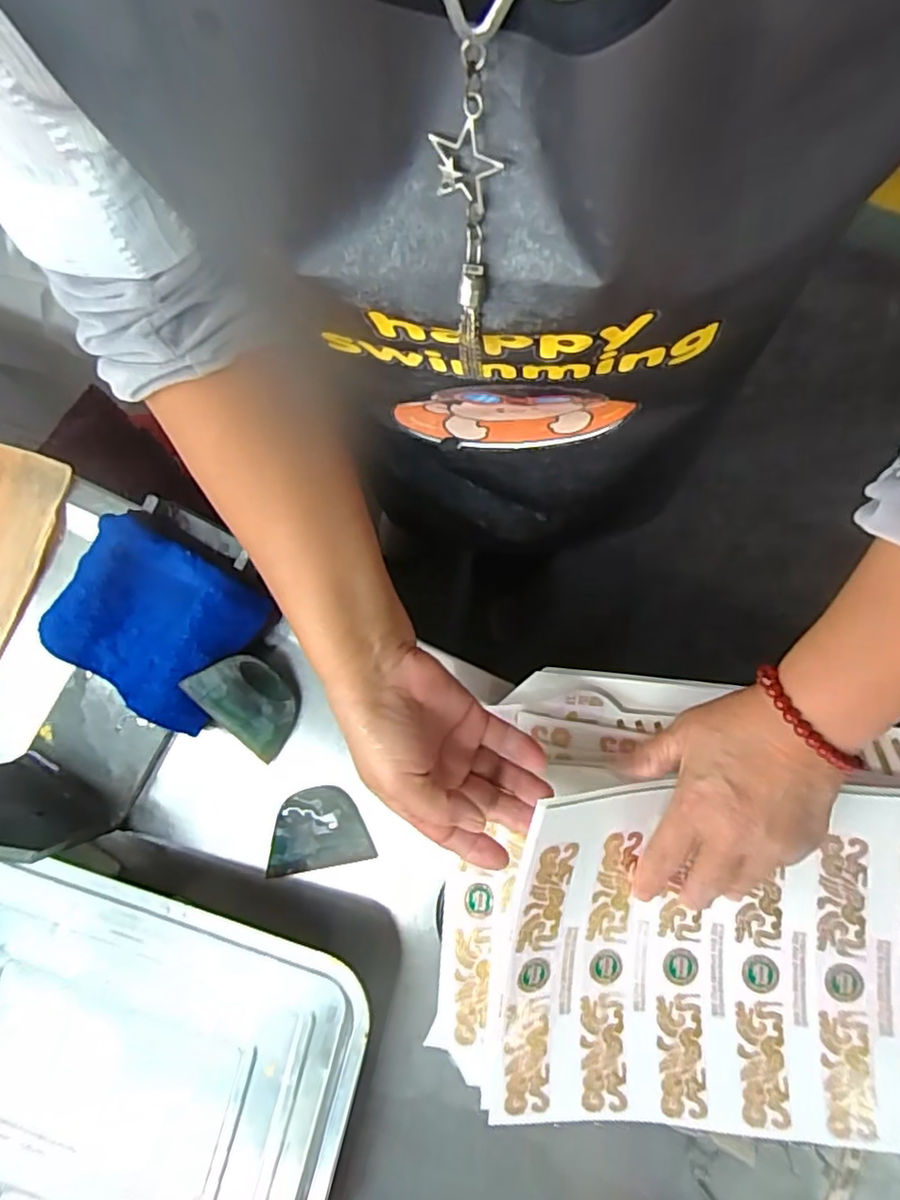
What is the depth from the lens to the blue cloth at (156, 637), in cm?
48.2
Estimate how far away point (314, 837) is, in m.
0.474
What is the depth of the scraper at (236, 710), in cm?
48.2
